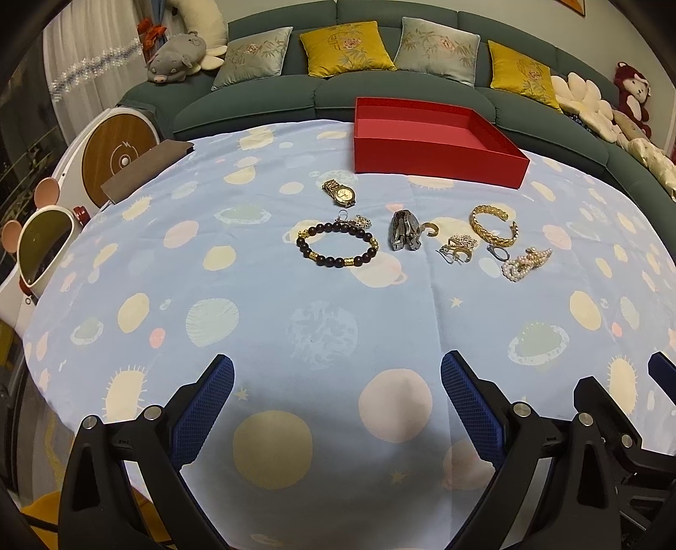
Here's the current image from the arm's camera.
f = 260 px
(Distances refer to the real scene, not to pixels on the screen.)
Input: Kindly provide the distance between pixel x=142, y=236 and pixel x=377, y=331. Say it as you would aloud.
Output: Twelve inches
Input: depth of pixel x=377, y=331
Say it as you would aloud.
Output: Seven inches
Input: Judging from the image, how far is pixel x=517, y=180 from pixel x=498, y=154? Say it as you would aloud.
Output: Two inches
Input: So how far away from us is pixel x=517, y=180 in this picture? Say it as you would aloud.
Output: Eleven inches
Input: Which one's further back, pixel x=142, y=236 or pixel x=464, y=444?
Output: Pixel x=142, y=236
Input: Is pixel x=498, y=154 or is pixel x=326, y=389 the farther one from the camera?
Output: Pixel x=498, y=154
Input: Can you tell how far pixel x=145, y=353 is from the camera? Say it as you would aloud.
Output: Seven inches
